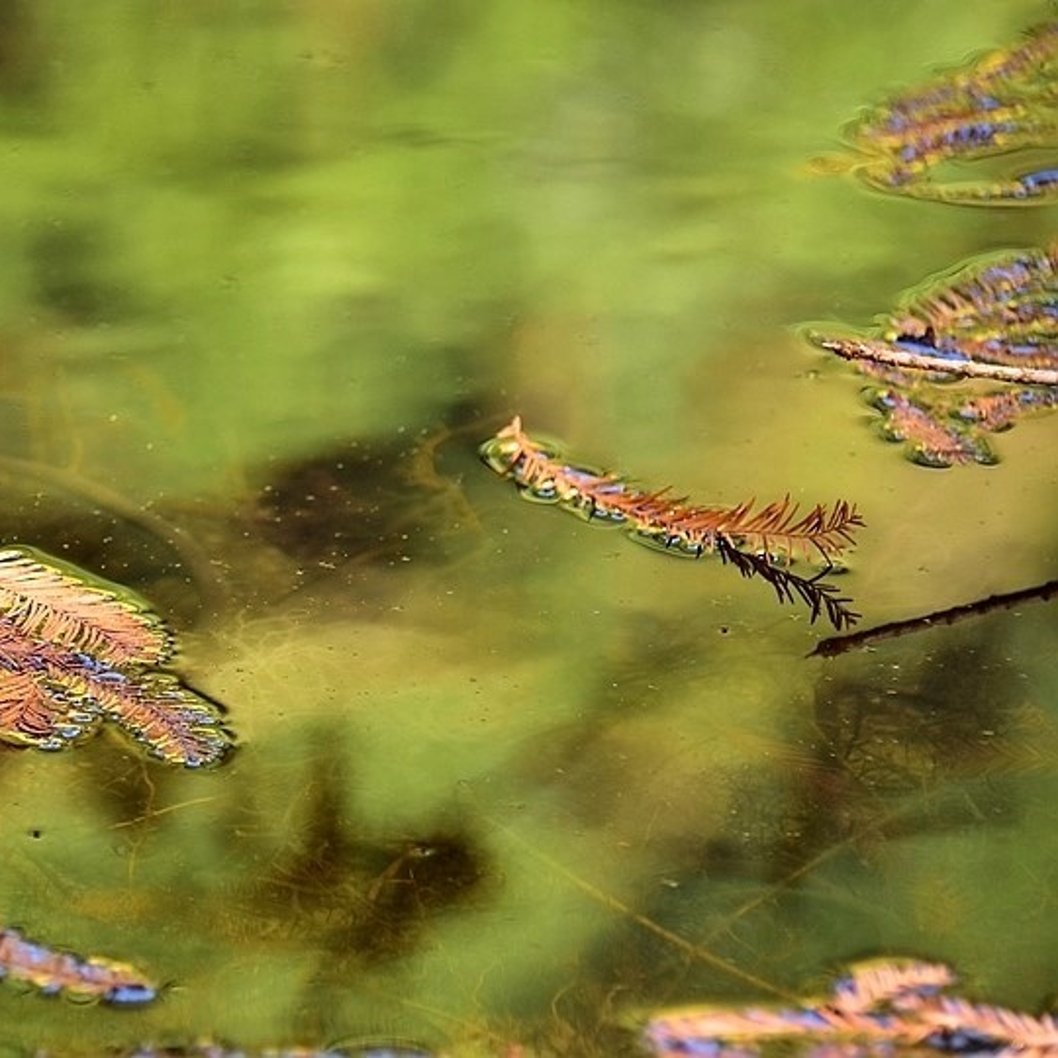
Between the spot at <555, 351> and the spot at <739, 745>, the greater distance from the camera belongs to the spot at <555, 351>.
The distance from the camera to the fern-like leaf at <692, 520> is 65.6 centimetres.
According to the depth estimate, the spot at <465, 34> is 81.3 centimetres from the camera.
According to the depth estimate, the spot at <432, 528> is 66.2 centimetres from the camera.
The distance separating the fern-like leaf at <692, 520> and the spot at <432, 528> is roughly 6.3 centimetres.
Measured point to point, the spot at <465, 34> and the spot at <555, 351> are 14.5 centimetres apart.
